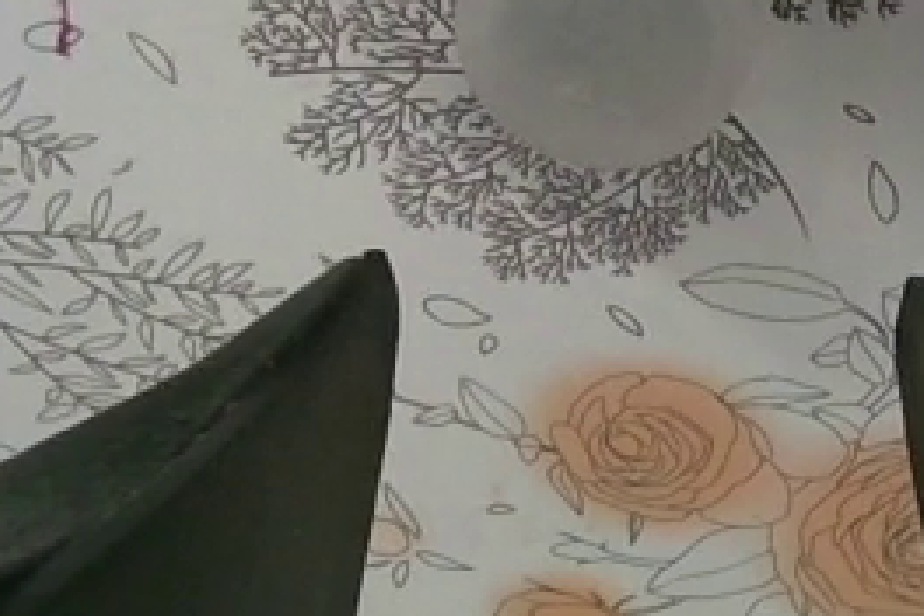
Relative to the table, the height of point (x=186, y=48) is 0.0 centimetres.
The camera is 14.2 centimetres above the table.
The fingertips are 2.1 centimetres off the table.
